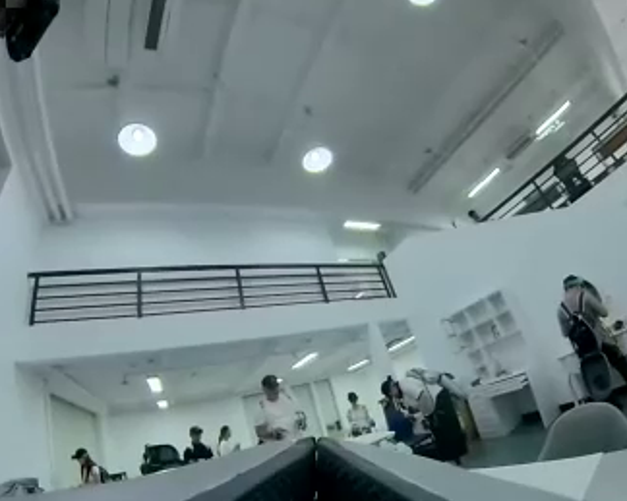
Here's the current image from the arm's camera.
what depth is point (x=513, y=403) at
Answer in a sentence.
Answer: Point (x=513, y=403) lies at roughly 129.2 inches from the camera.
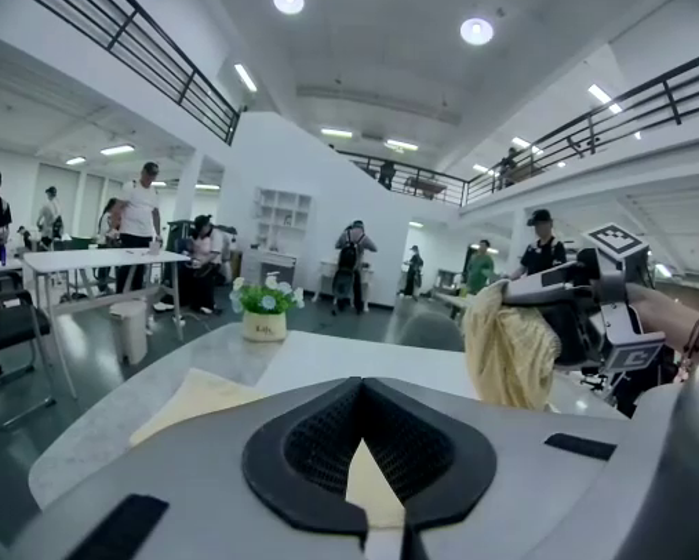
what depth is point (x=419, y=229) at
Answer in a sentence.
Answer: Point (x=419, y=229) lies at roughly 247.4 inches from the camera.
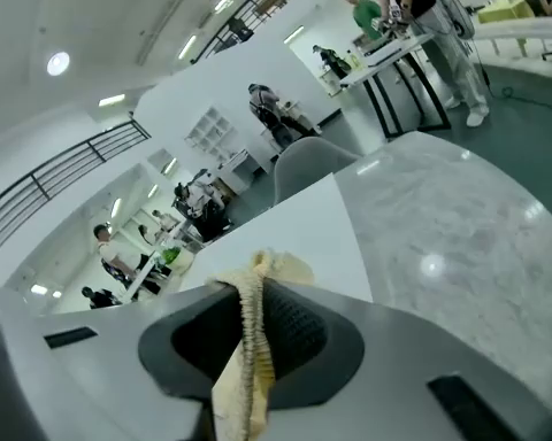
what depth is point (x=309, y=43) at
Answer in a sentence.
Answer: Point (x=309, y=43) lies at roughly 141.0 inches from the camera.
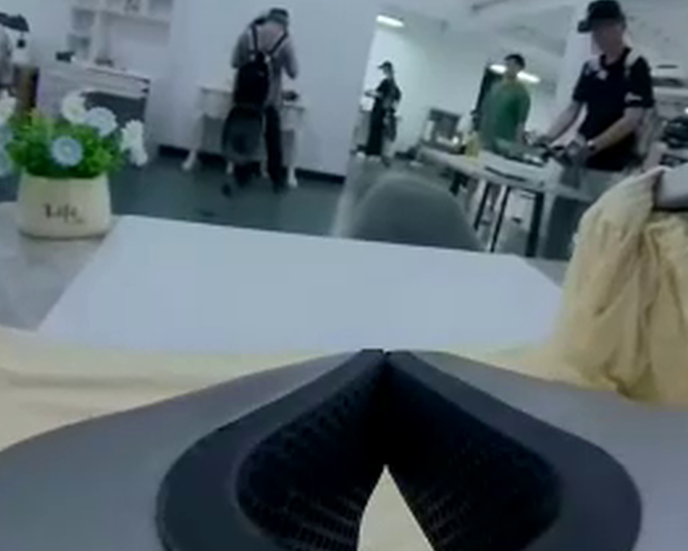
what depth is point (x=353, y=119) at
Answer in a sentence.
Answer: Point (x=353, y=119) lies at roughly 148.8 inches from the camera.
